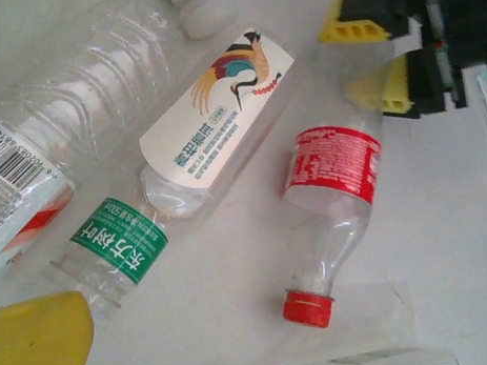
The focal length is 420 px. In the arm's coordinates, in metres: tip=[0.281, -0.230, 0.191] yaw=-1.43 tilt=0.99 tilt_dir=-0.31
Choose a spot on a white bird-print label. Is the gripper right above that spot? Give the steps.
White bird-print label: at (216, 106)
Spot straight below the gripper: (123, 327)
Offset right in the picture: about 0.019 m
Offset up in the picture: about 0.113 m
Picture right, in the arm's axes = (cos(yaw), sin(yaw)) = (cos(-1.43), sin(-1.43)) = (0.140, -0.990)
Picture up, in the arm's axes = (-sin(yaw), cos(yaw)) = (0.990, 0.140)
Move = offset right * picture right + offset up * picture up = 0.019 * (0.140, -0.990) + 0.113 * (0.990, 0.140) = (0.115, -0.003) m
New position = tip + move = (0.281, -0.230) + (0.115, -0.003) = (0.396, -0.233) m
Distance to move = sqrt(0.115^2 + (-0.003)^2) = 0.115 m
Lined up (within 0.02 m)? 0.115 >= 0.02, so no
